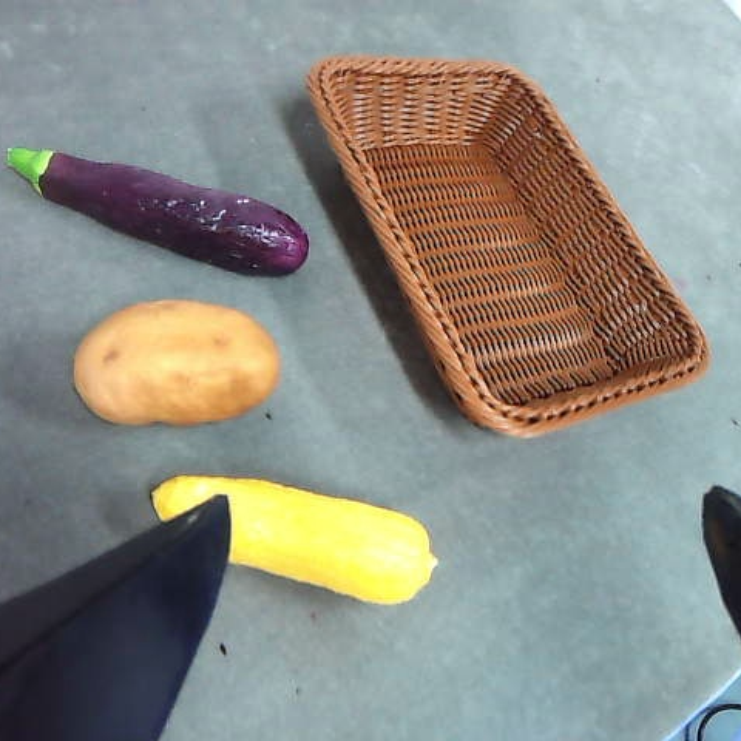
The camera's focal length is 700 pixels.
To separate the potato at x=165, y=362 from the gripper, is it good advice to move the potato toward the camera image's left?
yes
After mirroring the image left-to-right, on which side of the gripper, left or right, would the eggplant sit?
right
